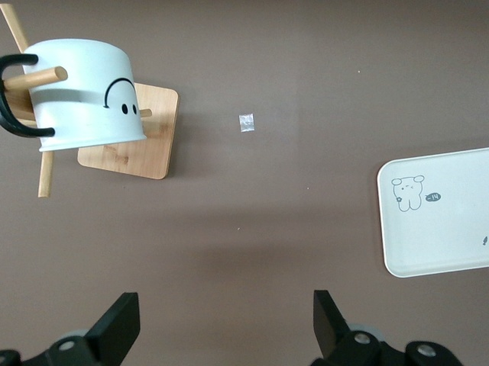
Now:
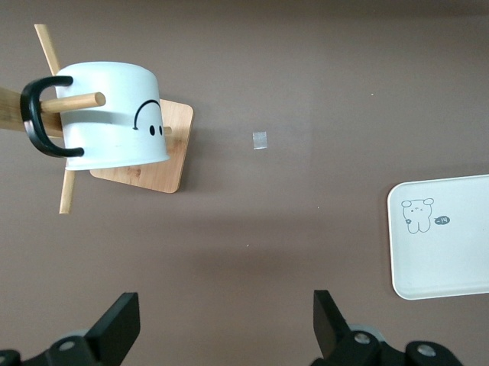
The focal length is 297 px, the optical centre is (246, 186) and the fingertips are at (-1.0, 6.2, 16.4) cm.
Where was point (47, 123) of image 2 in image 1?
[15, 104]
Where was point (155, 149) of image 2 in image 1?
[129, 127]
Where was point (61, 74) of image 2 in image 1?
[26, 52]
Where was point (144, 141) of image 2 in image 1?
[117, 120]
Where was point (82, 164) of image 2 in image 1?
[55, 144]
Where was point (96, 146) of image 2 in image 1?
[67, 126]
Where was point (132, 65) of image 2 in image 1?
[100, 43]
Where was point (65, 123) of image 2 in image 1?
[35, 104]
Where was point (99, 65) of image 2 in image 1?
[65, 42]
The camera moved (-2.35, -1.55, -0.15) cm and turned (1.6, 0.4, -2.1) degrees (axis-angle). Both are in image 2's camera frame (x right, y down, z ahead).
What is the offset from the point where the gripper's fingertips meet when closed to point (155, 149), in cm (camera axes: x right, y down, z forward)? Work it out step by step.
In image 1: (129, 127)
Lens distortion: small
Corrected for the turn = (129, 127) rotated by (-1.6, -0.4, 2.1) degrees = (129, 131)
Parallax in x = 129 - 155 = -26 px
Pixels from centre = 129 - 246 = -117 px
Depth = (focal length * move right - pixels from centre * move ahead) / parallax = (297 * (-2.35) - (-117) * (-0.15)) / (-26) = (-697.95 - 17.55) / (-26) = -715.5 / (-26) = 27.5 cm
Right of the camera = (x - centre x) * depth / focal length = (155 - 246) * 27.5 / 297 = -8.4 cm
Down from the camera = (y - centre y) * depth / focal length = (149 - 186) * 27.5 / 297 = -3.4 cm
Offset = (right, down, depth) - fingertips = (-8.4, -3.4, 27.5) - (-1.0, 6.2, 16.4) = (-7.4, -9.6, 11.1) cm
Is that point where the fingertips would close? no
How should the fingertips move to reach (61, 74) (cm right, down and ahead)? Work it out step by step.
In image 1: (26, 52)
Lens distortion: small
Corrected for the turn = (26, 52) rotated by (-1.6, -0.4, 2.1) degrees = (30, 53)
Parallax in x = 30 - 61 = -31 px
Pixels from centre = 30 - 246 = -216 px
Depth = (focal length * move right - pixels from centre * move ahead) / parallax = (297 * (-2.35) - (-216) * (-0.15)) / (-31) = (-697.95 - 32.4) / (-31) = -730.35 / (-31) = 23.6 cm
Right of the camera ~ -15.0 cm
Down from the camera ~ -9.0 cm
Offset = (right, down, depth) - fingertips = (-15.0, -9.0, 23.6) - (-1.0, 6.2, 16.4) = (-14.0, -15.2, 7.2) cm
Is that point where the fingertips would close? no
